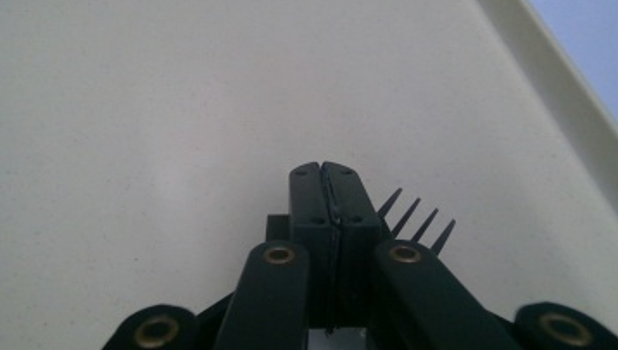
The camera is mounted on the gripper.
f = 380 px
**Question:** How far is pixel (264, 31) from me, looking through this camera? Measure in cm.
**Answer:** 15.1 centimeters

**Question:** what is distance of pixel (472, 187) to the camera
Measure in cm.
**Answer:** 13.2 centimeters

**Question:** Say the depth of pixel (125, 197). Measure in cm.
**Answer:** 12.0 centimeters

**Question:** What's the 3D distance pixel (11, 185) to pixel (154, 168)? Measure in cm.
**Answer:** 4.7 centimeters

